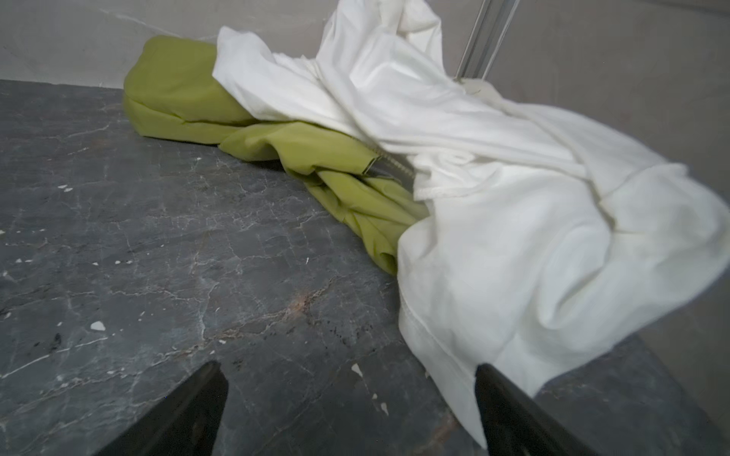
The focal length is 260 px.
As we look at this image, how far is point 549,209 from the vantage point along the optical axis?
13.0 centimetres

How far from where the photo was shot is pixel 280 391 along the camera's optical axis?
0.472 ft

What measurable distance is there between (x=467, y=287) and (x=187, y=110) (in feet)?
0.947

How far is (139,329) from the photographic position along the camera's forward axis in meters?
0.156

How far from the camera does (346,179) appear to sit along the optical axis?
0.179 metres

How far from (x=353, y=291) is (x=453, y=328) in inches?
3.03

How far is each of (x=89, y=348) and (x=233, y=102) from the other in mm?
202

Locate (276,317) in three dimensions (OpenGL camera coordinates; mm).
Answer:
(-50, -57, -172)

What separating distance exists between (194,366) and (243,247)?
82 mm

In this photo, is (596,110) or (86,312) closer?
(86,312)

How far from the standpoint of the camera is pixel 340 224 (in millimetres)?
234

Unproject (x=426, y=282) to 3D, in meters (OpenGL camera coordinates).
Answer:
(0.042, -0.029, -0.141)

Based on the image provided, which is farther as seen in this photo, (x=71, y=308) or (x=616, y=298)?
(x=71, y=308)

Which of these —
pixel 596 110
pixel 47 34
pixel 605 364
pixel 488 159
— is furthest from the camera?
pixel 47 34

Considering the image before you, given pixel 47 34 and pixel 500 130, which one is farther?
pixel 47 34

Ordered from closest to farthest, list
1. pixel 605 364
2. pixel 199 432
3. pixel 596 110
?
pixel 199 432, pixel 605 364, pixel 596 110

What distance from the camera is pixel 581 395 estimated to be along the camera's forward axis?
0.162 metres

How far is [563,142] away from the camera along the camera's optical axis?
0.153 metres

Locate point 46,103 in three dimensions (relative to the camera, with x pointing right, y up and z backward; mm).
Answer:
(-363, 138, -305)

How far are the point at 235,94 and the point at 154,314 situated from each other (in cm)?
16.6

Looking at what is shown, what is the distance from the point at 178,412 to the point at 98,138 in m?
0.334

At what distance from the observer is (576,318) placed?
0.386 ft

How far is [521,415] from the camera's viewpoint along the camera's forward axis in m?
0.068
